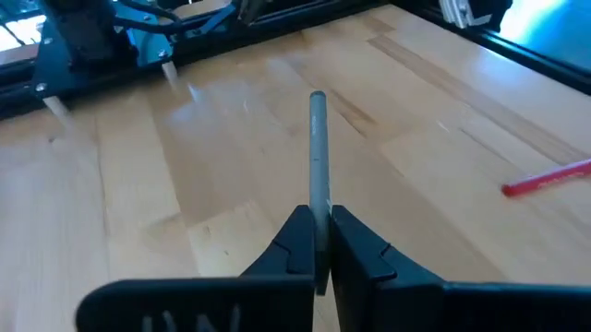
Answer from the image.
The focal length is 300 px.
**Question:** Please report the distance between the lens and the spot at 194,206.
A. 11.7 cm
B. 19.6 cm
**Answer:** B

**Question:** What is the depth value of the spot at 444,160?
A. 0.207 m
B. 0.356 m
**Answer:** A

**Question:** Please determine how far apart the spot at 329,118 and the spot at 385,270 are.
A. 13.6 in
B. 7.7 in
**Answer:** B

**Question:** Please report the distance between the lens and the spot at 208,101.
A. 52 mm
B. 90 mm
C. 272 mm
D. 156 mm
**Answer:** C

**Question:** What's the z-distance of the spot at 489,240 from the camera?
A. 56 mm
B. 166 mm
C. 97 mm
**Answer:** B

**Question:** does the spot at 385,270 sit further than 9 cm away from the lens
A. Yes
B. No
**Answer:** B

